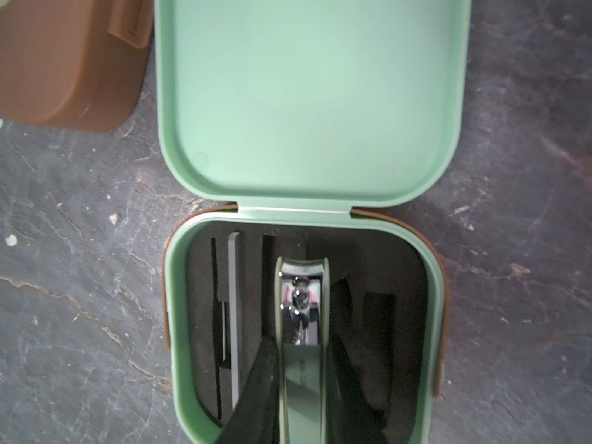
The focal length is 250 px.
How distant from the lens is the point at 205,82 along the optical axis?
106 mm

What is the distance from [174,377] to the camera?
0.124 m

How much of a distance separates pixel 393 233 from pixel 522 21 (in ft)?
0.271

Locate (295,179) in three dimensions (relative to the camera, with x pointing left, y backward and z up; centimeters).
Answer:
(0.0, -10.5, 1.7)

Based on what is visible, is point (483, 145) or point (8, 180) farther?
point (8, 180)

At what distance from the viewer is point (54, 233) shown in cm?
14.0

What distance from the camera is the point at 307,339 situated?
0.284ft

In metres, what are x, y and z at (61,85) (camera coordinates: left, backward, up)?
(0.089, -0.095, 0.048)

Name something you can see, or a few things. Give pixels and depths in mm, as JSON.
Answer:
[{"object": "mint-and-chrome nail clipper", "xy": [302, 308], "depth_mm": 86}, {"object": "open mint green case", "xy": [430, 291], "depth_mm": 101}]

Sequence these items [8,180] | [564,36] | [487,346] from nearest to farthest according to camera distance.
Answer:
[564,36]
[487,346]
[8,180]

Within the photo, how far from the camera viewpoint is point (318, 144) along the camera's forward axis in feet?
0.332

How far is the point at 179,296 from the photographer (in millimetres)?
119

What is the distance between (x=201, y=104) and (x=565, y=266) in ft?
0.524

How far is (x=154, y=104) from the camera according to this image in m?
0.115

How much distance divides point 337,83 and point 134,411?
0.195 metres

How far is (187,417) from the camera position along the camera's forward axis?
125mm

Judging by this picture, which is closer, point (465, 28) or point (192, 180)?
point (465, 28)

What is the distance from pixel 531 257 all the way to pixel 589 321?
3.3 centimetres
